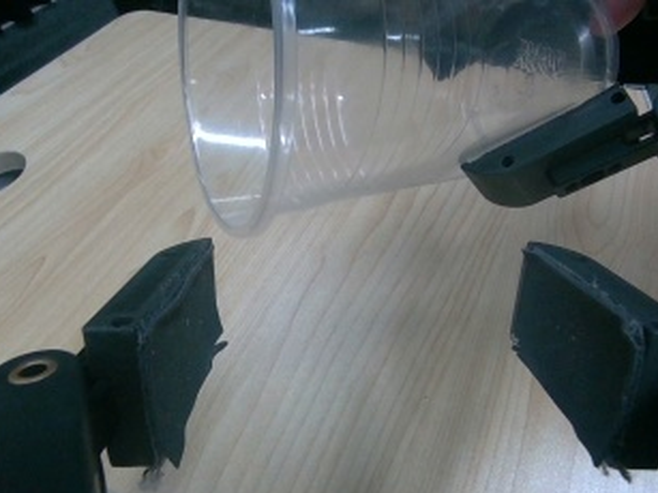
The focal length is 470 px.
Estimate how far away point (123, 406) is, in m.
0.071
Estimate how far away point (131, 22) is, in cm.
47.4
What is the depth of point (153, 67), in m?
0.412
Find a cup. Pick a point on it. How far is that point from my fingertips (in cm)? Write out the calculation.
Where the fingertips would meet: pixel (363, 288), depth ≈ 11.4 cm
Cup: pixel (410, 112), depth ≈ 9.7 cm
Ahead = object depth - fingertip depth = 9.7 - 11.4 = -1.7 cm
Right of the fingertips ≈ 0.8 cm
Down from the fingertips ≈ -3.8 cm
Straight-line distance = √(ahead² + right² + down²) = √((-1.7)² + 0.8² + (-3.8)²) = 4.2 cm
